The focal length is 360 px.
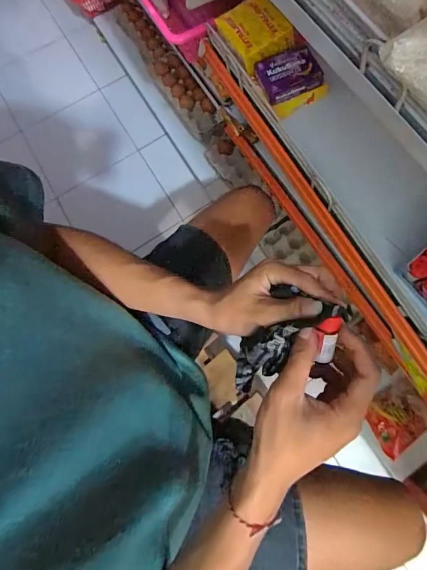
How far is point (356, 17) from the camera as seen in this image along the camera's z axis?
190mm

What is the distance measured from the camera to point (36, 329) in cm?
29.6

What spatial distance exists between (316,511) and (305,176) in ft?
1.511

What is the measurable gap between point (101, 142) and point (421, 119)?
121.7 centimetres

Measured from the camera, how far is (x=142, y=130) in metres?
1.211

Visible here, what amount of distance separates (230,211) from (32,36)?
1.381 m

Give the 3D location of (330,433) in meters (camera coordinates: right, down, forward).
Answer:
(0.095, 0.110, 0.305)

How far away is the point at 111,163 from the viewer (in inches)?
46.74

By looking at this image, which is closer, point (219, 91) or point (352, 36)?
point (352, 36)

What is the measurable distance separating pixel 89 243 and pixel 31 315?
178 millimetres

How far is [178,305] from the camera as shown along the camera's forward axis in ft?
1.360

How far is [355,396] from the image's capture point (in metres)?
0.307

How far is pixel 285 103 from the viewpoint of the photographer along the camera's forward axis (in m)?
0.466

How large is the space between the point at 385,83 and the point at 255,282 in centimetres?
21.5

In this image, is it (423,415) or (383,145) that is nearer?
(383,145)

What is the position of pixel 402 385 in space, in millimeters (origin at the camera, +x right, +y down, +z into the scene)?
(448, 220, 853)

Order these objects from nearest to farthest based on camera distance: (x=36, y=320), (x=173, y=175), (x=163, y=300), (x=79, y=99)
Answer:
(x=36, y=320) < (x=163, y=300) < (x=173, y=175) < (x=79, y=99)

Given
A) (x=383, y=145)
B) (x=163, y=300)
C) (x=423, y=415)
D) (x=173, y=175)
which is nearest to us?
(x=163, y=300)

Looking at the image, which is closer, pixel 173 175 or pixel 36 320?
pixel 36 320

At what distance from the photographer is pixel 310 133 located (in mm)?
516

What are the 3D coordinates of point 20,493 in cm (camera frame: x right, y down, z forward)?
(-9.7, 10.1, 23.8)

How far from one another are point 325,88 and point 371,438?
0.797 meters

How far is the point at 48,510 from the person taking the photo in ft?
0.811
